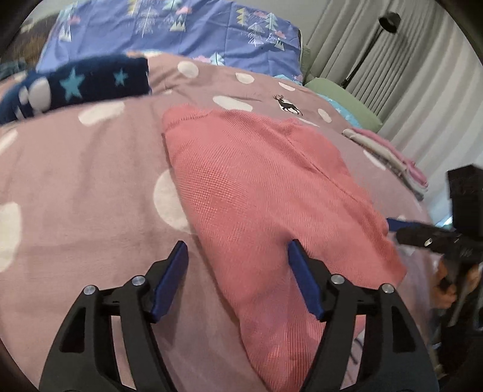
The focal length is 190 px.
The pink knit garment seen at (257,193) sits 13 cm from the camera.
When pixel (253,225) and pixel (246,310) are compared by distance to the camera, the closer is pixel (246,310).
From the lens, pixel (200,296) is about 10 cm away.
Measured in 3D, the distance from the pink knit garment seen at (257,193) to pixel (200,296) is 8 cm.
